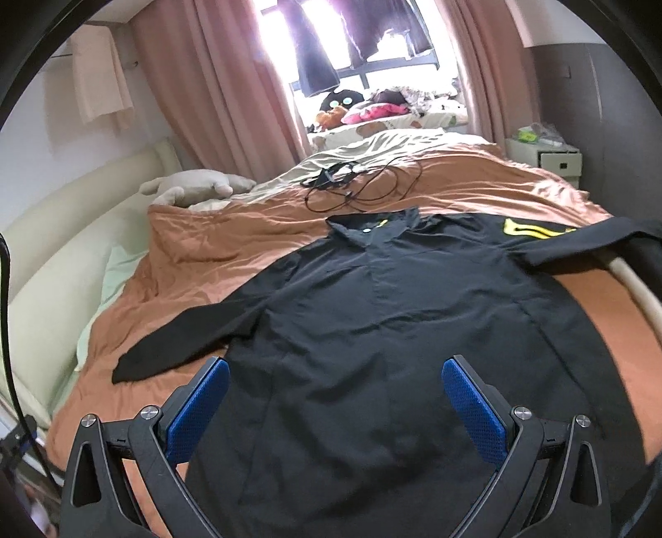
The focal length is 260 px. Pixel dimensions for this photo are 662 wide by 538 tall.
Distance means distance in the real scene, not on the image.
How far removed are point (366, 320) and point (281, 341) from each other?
12.9 cm

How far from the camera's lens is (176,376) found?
1.282 feet

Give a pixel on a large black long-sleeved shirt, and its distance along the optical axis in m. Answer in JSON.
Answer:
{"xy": [372, 323], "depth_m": 0.356}

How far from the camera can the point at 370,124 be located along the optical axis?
4.467 feet

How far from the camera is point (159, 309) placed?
24.85 inches

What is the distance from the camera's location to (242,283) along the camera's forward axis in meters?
0.612

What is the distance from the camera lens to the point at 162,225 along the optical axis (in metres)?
0.808

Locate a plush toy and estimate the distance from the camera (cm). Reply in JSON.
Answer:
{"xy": [195, 190], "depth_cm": 95.3}

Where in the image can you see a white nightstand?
(546, 157)

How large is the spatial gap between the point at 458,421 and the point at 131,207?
5.089 ft

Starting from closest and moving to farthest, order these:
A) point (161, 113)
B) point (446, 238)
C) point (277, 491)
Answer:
point (277, 491), point (446, 238), point (161, 113)

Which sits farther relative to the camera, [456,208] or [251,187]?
[251,187]

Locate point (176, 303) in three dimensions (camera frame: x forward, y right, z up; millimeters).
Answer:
(629, -454, -52)

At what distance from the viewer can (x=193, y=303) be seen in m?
0.602

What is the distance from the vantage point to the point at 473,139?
0.838 metres

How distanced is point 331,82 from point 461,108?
3.143 ft

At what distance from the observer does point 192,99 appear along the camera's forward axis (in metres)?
1.124

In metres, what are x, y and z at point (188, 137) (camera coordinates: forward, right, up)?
(1.277, -0.975, 0.975)

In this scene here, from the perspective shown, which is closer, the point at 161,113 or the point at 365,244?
the point at 365,244

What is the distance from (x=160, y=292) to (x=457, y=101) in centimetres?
205.4
